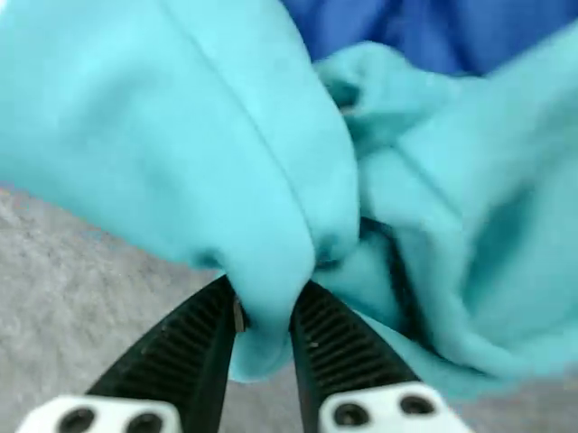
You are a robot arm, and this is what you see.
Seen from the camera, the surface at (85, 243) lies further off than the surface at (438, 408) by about 9 cm.
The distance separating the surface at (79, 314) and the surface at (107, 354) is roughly 2 cm.
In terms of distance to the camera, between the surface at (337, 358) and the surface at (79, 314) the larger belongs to the surface at (79, 314).
